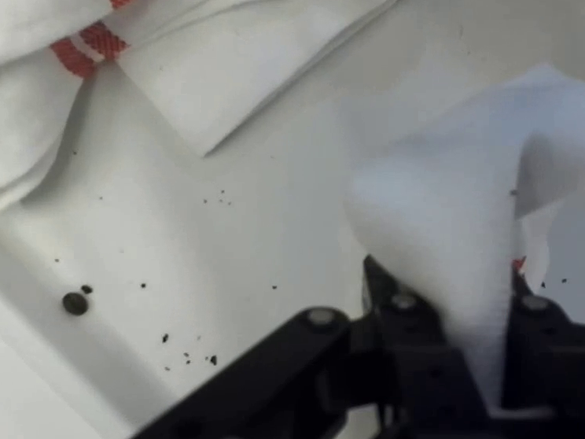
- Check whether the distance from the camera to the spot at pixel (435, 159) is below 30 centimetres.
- Yes
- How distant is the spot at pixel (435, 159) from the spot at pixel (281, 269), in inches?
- 5.2 inches
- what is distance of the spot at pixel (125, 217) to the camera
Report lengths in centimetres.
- 24.8 centimetres
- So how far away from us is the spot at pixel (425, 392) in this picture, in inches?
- 3.5 inches
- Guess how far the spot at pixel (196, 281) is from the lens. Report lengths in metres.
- 0.254 metres
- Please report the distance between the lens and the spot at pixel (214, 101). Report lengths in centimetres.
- 22.9 centimetres
